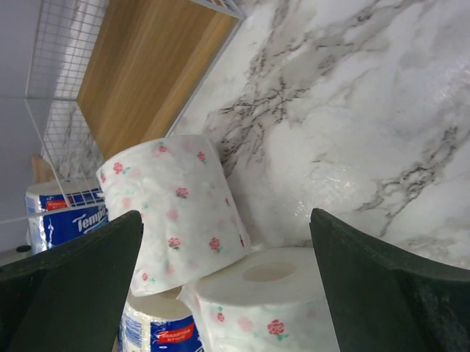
**Question:** What is the lateral distance, with direction, from the gripper tips to the white roll at [169, 179] in meters? Reply in plain English.
**Answer:** Best guess: 0.046 meters to the left.

**Question:** would 0.03 meters of forward travel leave the gripper short of the white roll at [169, 179]
**Answer:** Yes.

